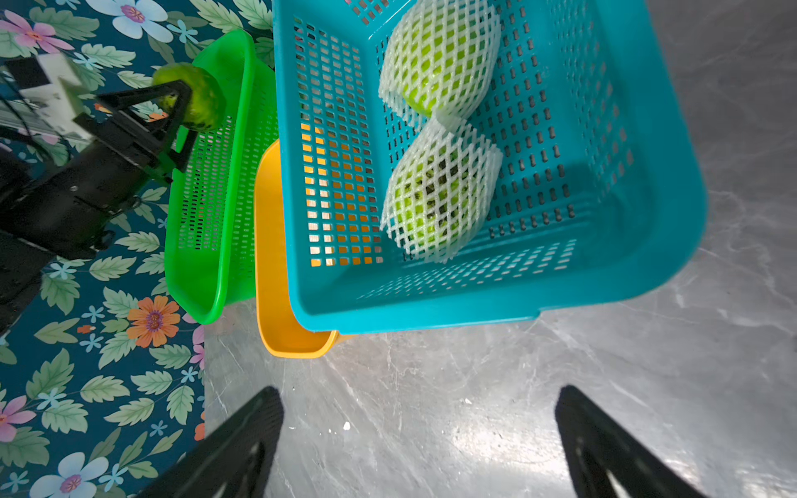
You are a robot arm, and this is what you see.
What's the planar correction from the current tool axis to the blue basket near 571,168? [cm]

11.9 centimeters right / 4.0 centimeters up

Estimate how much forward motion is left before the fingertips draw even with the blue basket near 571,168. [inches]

Around 5.9 inches

